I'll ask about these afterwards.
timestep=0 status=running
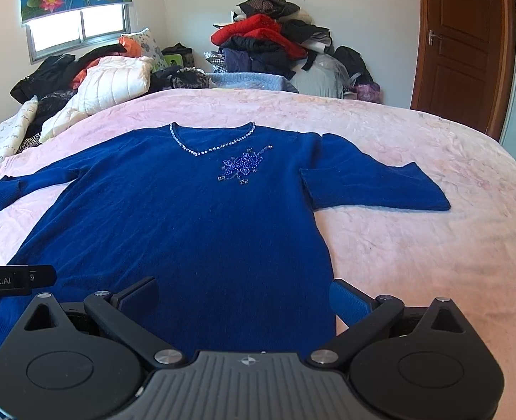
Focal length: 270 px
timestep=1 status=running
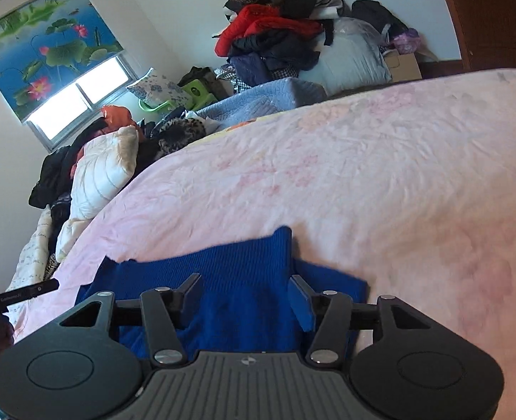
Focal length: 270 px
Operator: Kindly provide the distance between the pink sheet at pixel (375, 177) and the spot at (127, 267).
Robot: 369 mm
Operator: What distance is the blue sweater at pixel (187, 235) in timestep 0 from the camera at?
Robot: 283 mm
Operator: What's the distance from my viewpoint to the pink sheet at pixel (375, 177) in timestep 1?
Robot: 267 mm
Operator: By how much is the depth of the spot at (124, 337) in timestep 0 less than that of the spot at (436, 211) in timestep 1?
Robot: 138 mm
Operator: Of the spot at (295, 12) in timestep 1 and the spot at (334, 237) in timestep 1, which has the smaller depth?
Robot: The spot at (334, 237) in timestep 1
